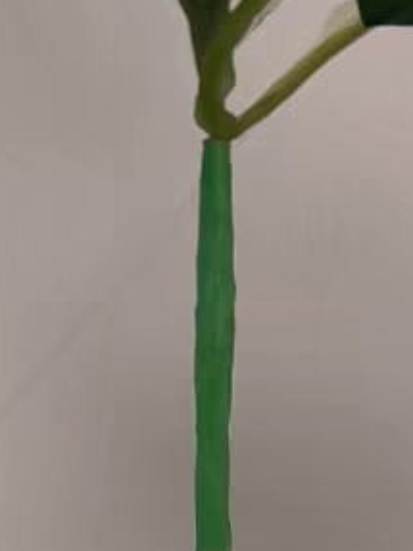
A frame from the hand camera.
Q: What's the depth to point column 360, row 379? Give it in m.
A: 0.361 m.
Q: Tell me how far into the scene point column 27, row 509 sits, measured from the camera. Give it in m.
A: 0.376 m.
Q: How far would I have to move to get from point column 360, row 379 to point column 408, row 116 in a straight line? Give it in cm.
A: 13.0 cm.
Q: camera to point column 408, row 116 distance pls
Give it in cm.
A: 37.1 cm.
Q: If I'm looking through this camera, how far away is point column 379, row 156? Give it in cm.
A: 37.1 cm.
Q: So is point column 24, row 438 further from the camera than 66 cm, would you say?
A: No.
